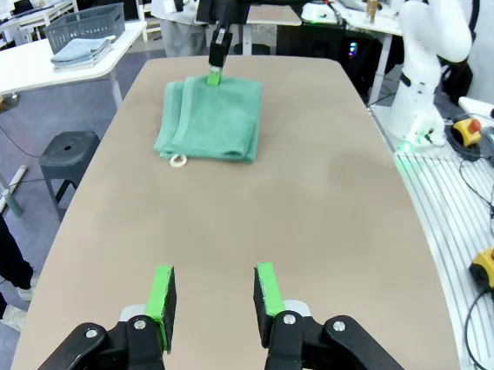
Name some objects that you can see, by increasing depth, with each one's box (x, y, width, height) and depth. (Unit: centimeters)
1. green towel: [155, 76, 106, 86], 58.4 cm
2. folded blue towel: [50, 38, 60, 26], 93.5 cm
3. gray plastic basket: [44, 3, 81, 51], 103.5 cm
4. gray plastic stool: [39, 131, 61, 90], 134.4 cm

